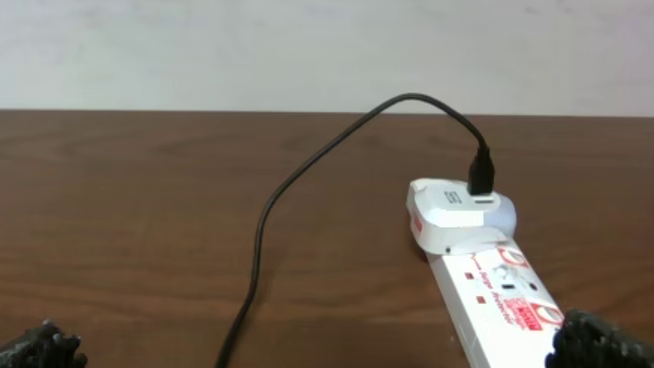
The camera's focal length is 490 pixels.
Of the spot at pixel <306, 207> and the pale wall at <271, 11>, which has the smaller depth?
The closer one is the spot at pixel <306, 207>.
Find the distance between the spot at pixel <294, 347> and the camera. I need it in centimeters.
I'd estimate 30.0 centimeters.
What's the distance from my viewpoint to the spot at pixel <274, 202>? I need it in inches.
About 16.2 inches from the camera.
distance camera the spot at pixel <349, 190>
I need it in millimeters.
The spot at pixel <349, 190> sits about 463 millimeters away.
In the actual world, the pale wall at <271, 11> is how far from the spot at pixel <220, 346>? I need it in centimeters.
Close to 39.3 centimeters.
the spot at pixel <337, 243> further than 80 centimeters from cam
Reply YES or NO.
NO
